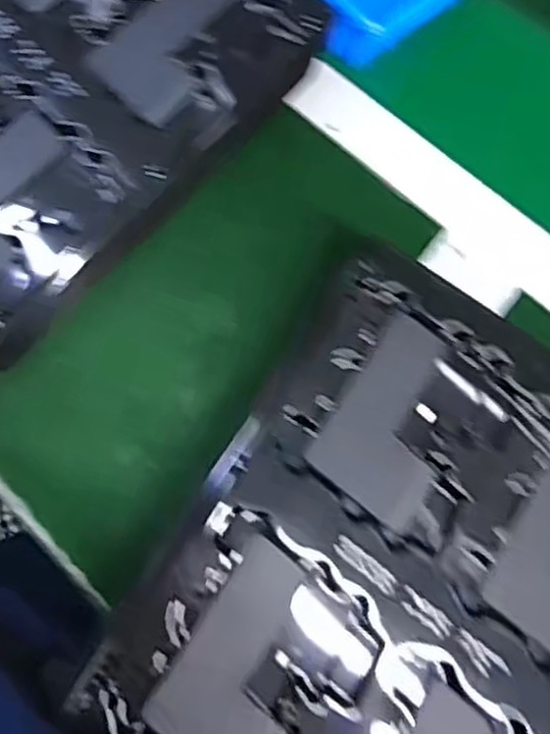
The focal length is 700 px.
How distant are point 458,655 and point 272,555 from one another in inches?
3.67

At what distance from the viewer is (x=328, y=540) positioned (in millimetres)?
401

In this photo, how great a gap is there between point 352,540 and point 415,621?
43mm

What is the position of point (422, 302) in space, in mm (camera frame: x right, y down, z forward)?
(77, -41, 413)

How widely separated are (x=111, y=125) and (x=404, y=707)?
12.19 inches

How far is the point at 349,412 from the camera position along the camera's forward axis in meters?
0.407

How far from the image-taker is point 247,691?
1.280 feet

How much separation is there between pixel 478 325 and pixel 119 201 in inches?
8.10

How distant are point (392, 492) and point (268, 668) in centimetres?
10.2

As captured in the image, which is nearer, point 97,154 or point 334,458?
point 97,154

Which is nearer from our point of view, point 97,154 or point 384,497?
point 97,154

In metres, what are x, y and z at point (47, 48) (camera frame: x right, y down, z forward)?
(-0.126, -0.175, 0.349)

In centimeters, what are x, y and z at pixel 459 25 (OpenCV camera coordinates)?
(14.6, -26.7, 53.3)

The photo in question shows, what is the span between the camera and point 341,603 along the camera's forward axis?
1.309 feet

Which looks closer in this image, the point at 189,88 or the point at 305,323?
the point at 189,88

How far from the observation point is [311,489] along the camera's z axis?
0.402 metres

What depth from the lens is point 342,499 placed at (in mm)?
404

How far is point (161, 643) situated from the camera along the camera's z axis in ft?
1.247

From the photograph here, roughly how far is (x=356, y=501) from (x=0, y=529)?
0.942 ft

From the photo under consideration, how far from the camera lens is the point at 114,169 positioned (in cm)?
35.7

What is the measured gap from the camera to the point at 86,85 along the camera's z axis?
1.157ft
